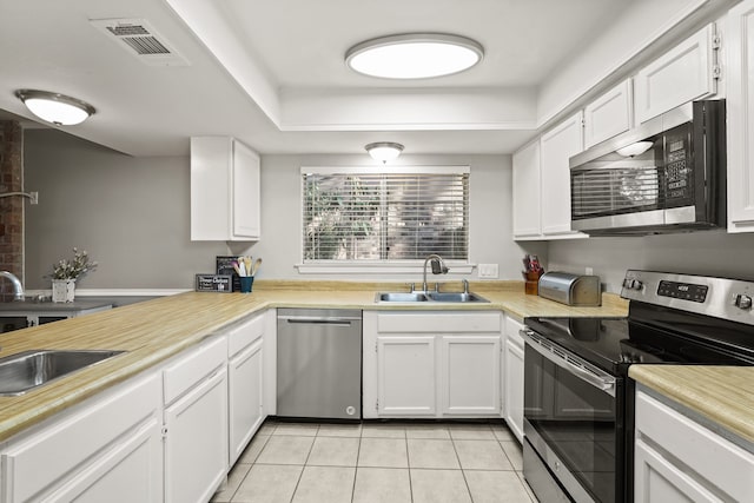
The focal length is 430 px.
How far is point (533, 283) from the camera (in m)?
3.29
